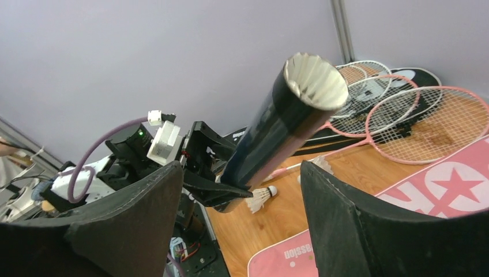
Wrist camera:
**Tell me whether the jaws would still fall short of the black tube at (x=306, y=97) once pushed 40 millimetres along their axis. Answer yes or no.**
Yes.

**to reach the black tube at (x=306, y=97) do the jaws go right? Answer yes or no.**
Yes.

